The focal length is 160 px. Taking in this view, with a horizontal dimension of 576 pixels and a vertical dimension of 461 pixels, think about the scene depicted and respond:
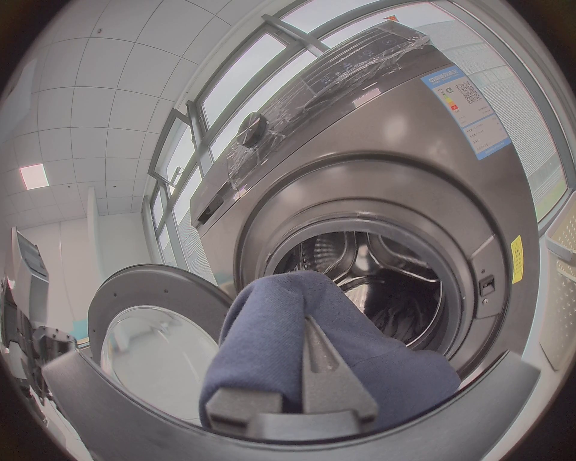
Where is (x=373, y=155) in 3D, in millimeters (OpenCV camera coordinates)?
(93, -80, 148)

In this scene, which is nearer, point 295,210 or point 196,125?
point 295,210

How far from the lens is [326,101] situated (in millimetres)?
155

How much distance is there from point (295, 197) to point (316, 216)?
0.04 metres

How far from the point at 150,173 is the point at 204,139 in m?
1.53

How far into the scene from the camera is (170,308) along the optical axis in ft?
0.78

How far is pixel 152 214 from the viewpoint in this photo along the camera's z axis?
283.1cm

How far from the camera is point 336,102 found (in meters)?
0.15

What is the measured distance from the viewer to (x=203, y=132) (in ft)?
4.93

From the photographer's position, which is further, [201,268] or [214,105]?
[201,268]

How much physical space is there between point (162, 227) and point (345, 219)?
354.0cm

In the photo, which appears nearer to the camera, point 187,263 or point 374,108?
point 374,108

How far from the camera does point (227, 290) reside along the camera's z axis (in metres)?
0.35

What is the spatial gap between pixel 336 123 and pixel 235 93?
174.8 cm

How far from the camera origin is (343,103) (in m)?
0.15

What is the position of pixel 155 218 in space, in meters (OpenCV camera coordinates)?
(-2.962, -0.245, 2.821)

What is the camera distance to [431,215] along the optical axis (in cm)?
12.9

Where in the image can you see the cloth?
[270, 325]
